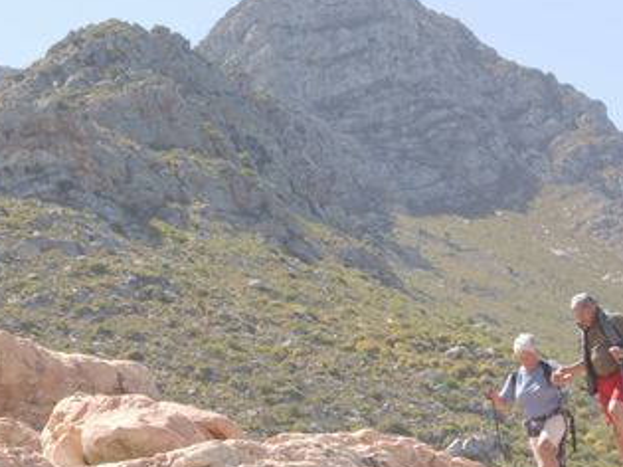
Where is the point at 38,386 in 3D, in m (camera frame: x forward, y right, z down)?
(22.28, -4.01, 2.26)

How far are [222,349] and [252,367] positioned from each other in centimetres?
197

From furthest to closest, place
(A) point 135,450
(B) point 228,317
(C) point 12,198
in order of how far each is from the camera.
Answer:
(C) point 12,198 → (B) point 228,317 → (A) point 135,450

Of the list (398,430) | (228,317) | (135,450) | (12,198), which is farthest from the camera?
(12,198)

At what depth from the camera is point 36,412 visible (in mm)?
21951

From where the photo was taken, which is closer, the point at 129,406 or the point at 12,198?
the point at 129,406

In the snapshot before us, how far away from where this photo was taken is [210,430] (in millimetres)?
16312

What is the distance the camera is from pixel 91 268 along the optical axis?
65.0m

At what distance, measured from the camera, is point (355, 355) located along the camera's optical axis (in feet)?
195

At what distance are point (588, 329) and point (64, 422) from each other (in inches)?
224

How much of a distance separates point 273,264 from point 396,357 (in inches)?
661

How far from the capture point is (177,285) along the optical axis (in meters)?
65.4

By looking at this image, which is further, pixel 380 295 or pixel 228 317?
pixel 380 295

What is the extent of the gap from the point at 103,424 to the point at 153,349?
4006cm

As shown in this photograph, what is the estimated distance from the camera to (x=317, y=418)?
164 feet

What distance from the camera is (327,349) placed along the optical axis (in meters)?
59.8

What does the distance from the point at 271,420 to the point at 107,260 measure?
64.4 feet

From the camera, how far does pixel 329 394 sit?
53108 millimetres

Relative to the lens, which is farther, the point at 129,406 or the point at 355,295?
the point at 355,295

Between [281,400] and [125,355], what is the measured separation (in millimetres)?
6320

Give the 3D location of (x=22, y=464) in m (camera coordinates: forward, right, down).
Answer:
(11.74, -2.23, 1.78)

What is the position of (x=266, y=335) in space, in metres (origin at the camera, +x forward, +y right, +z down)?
(60.43, -1.84, 3.98)

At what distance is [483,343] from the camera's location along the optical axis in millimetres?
67921
